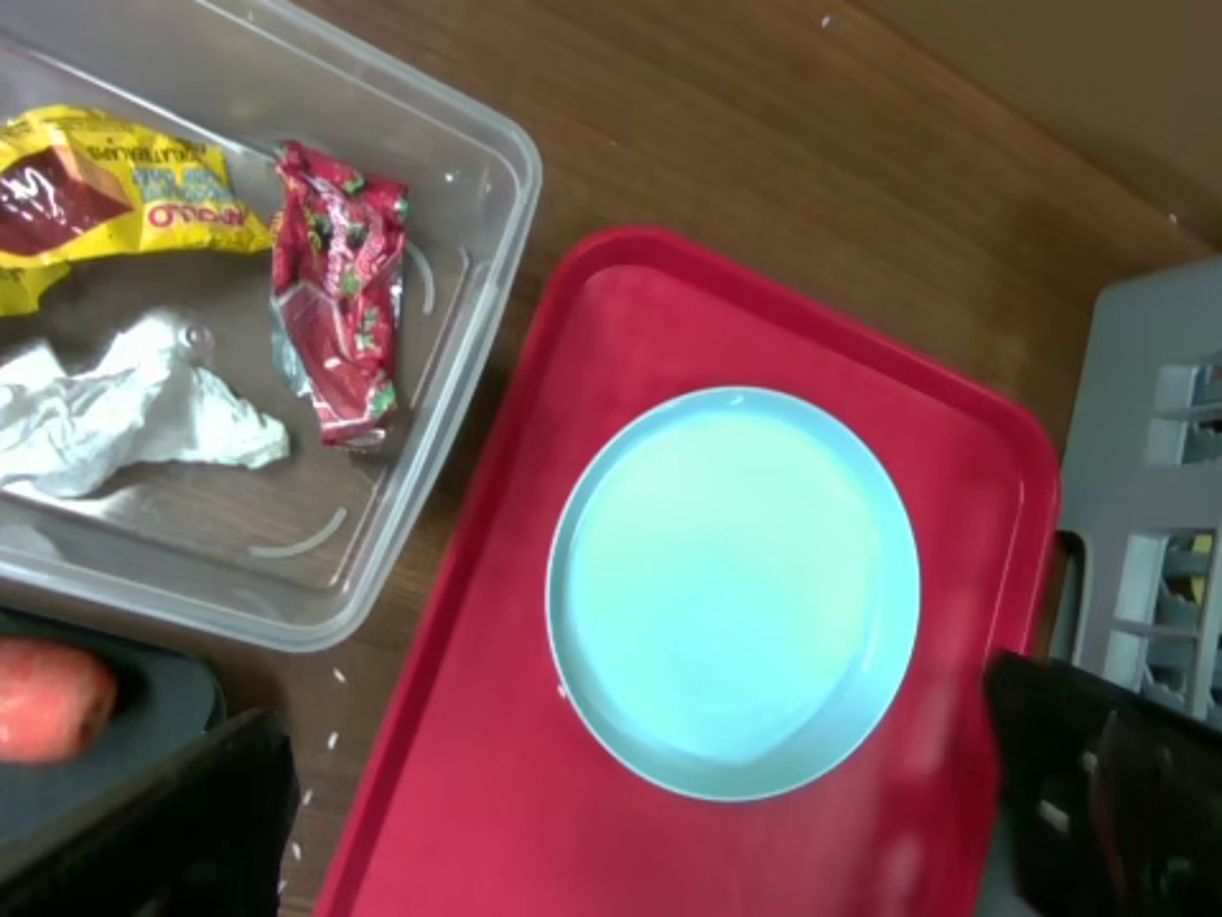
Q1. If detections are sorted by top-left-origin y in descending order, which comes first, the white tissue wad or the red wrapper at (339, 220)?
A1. the white tissue wad

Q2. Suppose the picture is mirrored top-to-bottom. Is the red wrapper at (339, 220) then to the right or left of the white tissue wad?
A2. right

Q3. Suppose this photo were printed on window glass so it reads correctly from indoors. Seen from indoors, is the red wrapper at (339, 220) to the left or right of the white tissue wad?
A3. right

